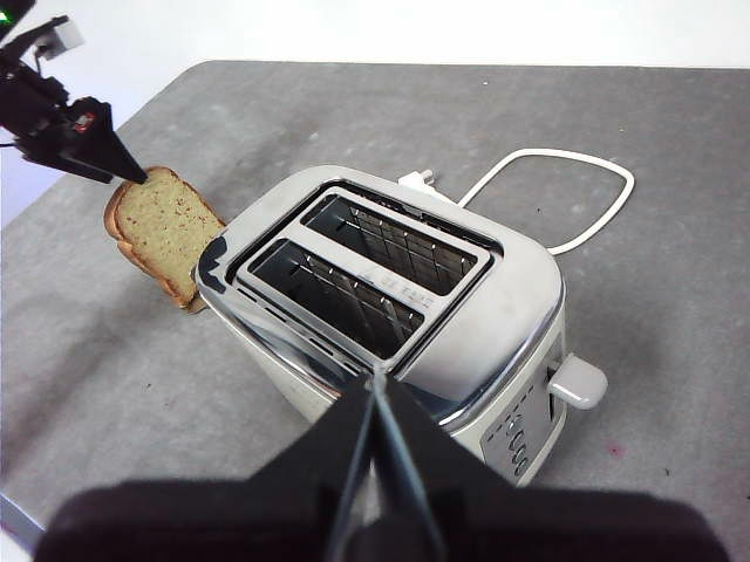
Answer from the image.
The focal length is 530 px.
**remaining fingertip advance to the toaster located at x=387, y=294, in inches? Use a full sentence.**
Along the tool axis, the toaster located at x=387, y=294 sits beyond the tool tip by 7.2 in.

**How much lateral travel brings the tool tip in line with the toaster located at x=387, y=294, in inches? Use a full sentence.**
The off-center distance of the toaster located at x=387, y=294 from the gripper centerline is 0.1 in to the right.

